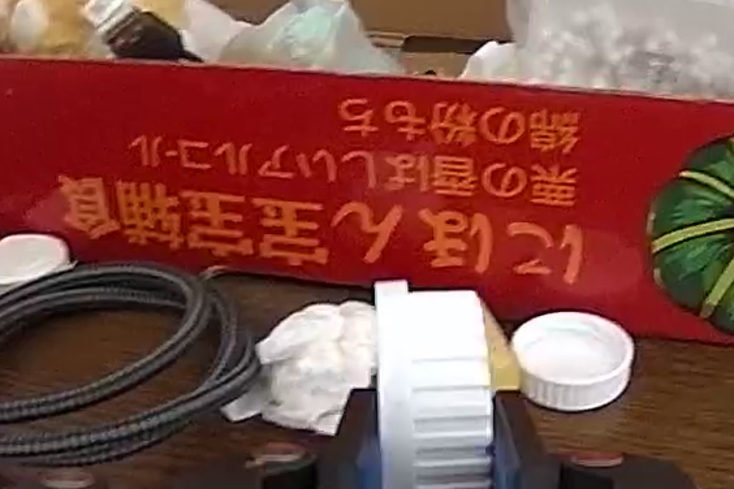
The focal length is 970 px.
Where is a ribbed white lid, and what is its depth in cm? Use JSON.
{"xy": [431, 403], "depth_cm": 11.5}
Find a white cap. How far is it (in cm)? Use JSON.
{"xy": [574, 358], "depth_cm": 23.3}
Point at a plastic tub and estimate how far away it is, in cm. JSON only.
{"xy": [630, 20], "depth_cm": 25.7}
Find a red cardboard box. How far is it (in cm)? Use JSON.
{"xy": [305, 182], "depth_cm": 25.2}
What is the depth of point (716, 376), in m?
0.237
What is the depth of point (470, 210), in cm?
24.4
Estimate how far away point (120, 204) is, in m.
0.271
